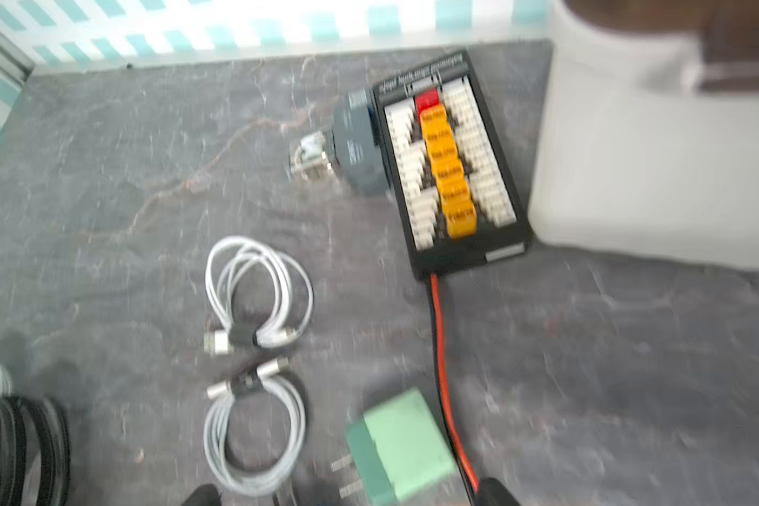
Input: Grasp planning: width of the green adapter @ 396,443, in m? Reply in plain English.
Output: The true width of the green adapter @ 396,443 is 0.045m.
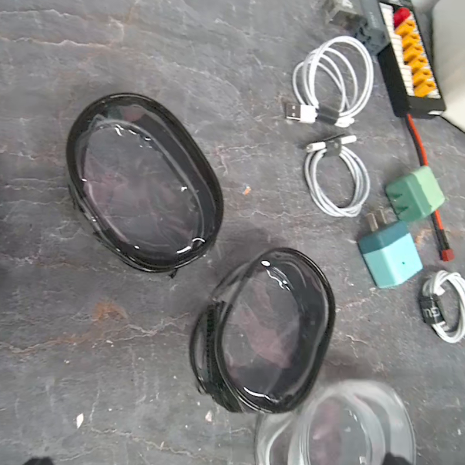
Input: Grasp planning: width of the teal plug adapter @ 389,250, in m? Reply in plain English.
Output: The true width of the teal plug adapter @ 389,250 is 0.045m.
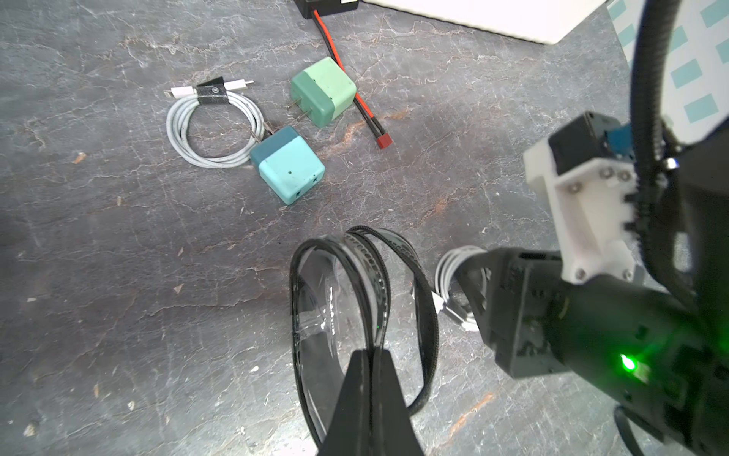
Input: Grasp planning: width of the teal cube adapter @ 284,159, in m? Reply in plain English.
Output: The true width of the teal cube adapter @ 284,159 is 0.043m.
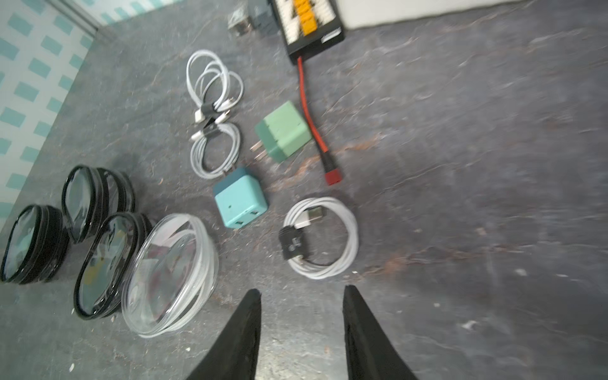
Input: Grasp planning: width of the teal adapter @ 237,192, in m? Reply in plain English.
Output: The true width of the teal adapter @ 237,192 is 0.045m.
